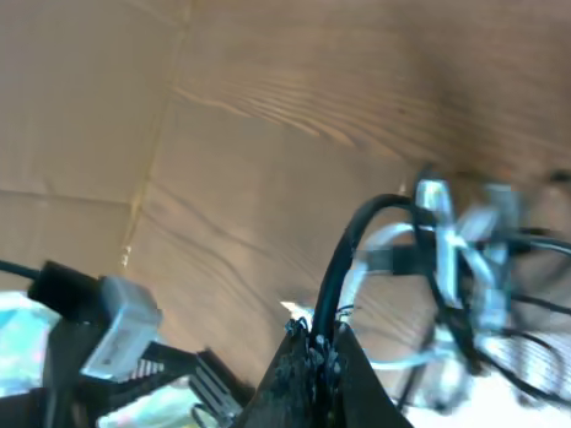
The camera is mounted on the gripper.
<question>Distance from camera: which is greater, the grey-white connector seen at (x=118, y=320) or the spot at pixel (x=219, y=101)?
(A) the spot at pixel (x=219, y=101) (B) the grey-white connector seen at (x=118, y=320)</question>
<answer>(A) the spot at pixel (x=219, y=101)</answer>
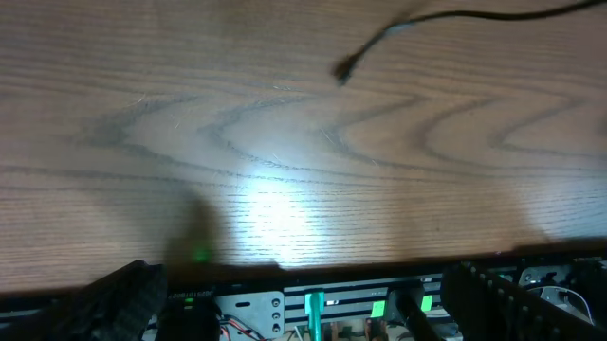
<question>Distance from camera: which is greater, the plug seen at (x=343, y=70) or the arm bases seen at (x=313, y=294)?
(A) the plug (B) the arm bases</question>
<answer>(B) the arm bases</answer>
